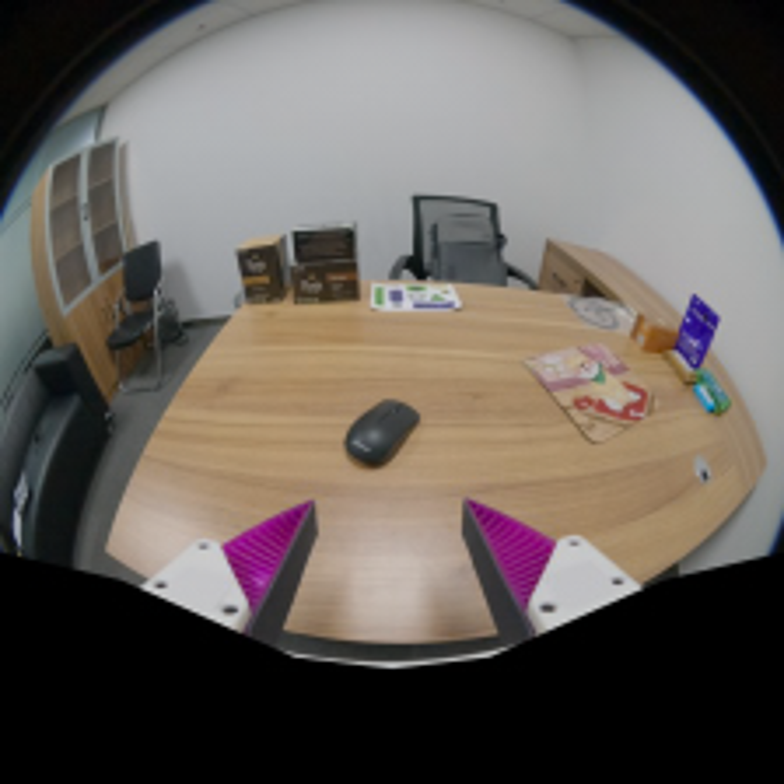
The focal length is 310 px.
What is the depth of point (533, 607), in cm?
6.4
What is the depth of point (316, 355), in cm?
50.9
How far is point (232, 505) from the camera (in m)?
0.300
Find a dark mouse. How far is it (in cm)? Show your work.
Position in the image: (372, 439)
Edge pixels: (365, 414), (397, 446)
Size in the image = √((397 − 365)² + (446 − 414)²) = 45 px
Real size ≈ 5.5 cm
Distance from the camera = focal length × real size ÷ size in the image = 310 × 5.5 ÷ 45 = 37.9 cm
